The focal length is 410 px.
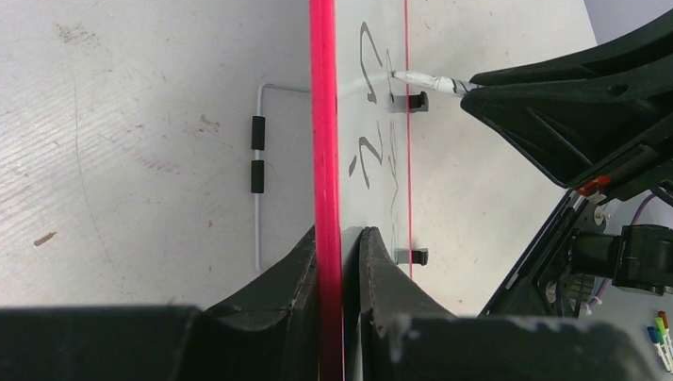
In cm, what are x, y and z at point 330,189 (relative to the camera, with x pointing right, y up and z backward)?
(-0.1, 0.0, -10.0)

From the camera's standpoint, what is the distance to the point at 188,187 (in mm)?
304

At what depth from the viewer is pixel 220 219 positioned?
1.038 ft

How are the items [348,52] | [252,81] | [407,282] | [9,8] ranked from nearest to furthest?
[407,282] → [348,52] → [9,8] → [252,81]

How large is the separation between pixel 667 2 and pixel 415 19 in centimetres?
44.2

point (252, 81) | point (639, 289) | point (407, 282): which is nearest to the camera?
point (407, 282)

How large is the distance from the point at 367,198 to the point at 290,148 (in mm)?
209

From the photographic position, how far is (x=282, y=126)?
0.341 meters

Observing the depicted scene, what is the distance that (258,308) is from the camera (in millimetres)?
76

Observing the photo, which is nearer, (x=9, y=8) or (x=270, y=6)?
(x=9, y=8)

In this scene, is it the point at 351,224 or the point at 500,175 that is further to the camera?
the point at 500,175

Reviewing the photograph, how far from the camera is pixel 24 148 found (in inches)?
9.99

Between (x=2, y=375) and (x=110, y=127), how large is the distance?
0.280 m

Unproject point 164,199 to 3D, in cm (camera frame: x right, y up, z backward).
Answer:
(-12.2, -0.6, -29.5)

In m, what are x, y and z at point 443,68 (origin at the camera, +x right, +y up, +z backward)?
(0.117, 0.133, -0.439)

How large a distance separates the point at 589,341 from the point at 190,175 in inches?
11.88

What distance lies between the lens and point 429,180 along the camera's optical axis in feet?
1.413

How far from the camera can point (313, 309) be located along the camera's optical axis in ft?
0.308

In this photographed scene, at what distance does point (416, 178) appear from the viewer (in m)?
0.421

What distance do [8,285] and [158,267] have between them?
0.082 metres

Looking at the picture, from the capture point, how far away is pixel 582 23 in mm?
590

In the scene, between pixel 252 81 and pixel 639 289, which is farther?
pixel 639 289

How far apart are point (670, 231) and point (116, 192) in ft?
1.883
